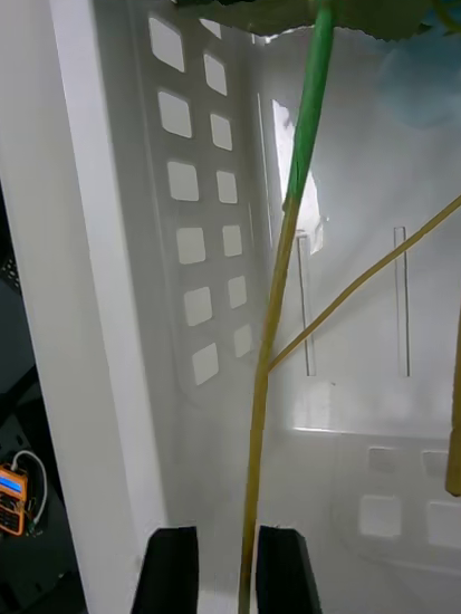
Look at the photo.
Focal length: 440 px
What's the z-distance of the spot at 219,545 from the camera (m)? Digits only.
0.172
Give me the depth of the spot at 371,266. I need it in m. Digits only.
0.217
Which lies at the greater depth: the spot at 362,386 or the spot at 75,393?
spot at 75,393
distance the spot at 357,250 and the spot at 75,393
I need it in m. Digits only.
0.221
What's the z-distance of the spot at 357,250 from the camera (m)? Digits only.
0.218
